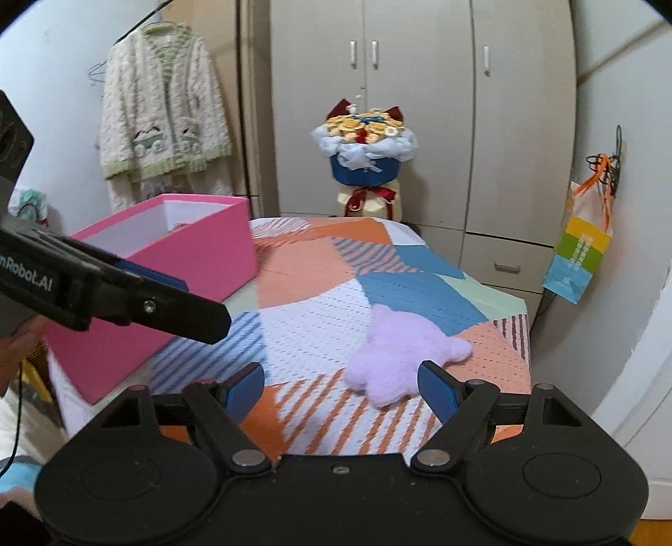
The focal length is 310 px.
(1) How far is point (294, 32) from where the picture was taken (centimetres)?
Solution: 80.6 cm, roughly.
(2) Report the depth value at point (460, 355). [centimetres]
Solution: Close to 26.8 cm.
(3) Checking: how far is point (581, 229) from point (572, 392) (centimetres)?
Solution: Roughly 39.2 cm in a straight line.
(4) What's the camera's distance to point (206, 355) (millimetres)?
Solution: I'd estimate 293 mm.
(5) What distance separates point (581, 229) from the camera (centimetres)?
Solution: I'd say 48.7 cm.
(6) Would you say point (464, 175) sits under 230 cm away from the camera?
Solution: Yes.
